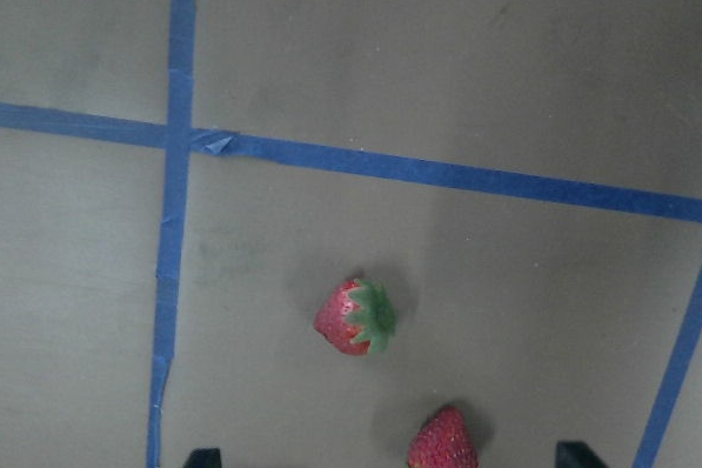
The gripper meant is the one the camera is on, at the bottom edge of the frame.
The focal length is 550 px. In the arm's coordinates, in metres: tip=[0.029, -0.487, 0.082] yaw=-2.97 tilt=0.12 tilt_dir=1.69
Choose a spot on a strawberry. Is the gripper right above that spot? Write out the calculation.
Strawberry: pixel (356, 320)
Going straight down, the gripper lands at: (373, 340)
Error right in the picture ≈ -0.008 m
Error up in the picture ≈ 0.021 m
Picture right, in the arm's axes = (cos(yaw), sin(yaw)) = (cos(-2.97), sin(-2.97)) = (-0.985, -0.171)
Picture up, in the arm's axes = (-sin(yaw), cos(yaw)) = (0.171, -0.985)
Move = error right * picture right + error up * picture up = -0.008 * (-0.985, -0.171) + 0.021 * (0.171, -0.985) = (0.011, -0.019) m
Goal = tip + move = (0.029, -0.487) + (0.011, -0.019) = (0.040, -0.506) m
Length of the move = sqrt(0.011^2 + (-0.019)^2) = 0.022 m
Lined up (within 0.02 m)? 0.022 >= 0.02, so no
